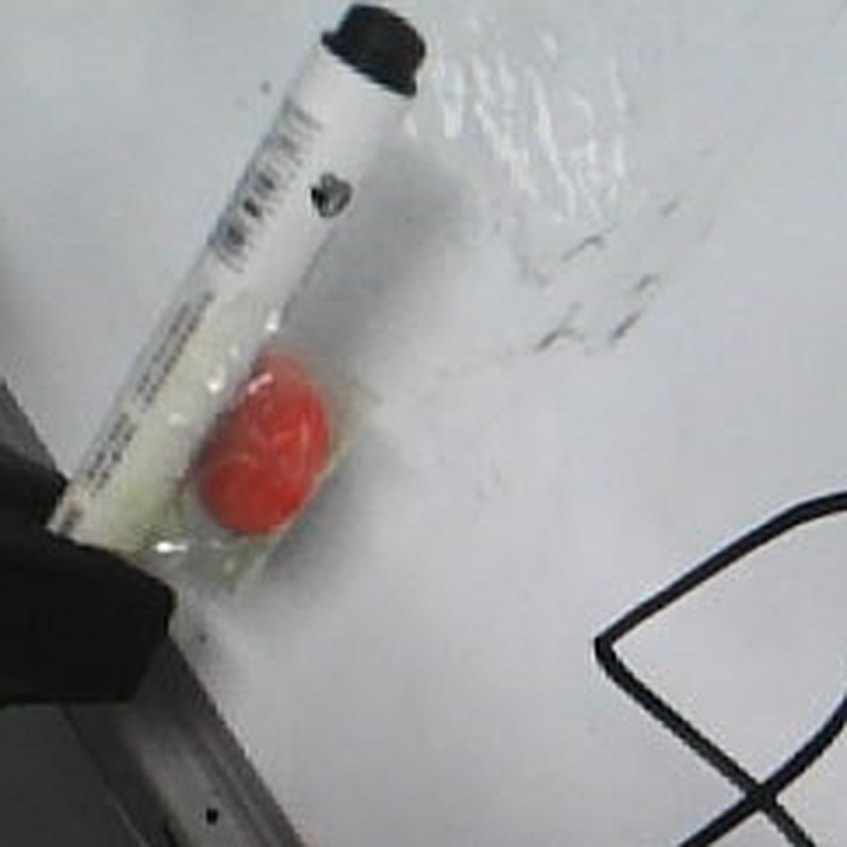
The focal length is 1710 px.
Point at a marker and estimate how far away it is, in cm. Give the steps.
Pixel: (355, 92)
Opposite edges: (84, 540), (398, 14)
Span in pixels = √((398 - 84)² + (540 - 14)²) = 613 px
Physical span ≈ 9.1 cm
Depth = focal length × physical span / span in pixels = 1710 × 9.1 / 613 = 25.4 cm
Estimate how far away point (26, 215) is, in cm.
35.0
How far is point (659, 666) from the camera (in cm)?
25.9
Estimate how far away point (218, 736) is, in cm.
30.6
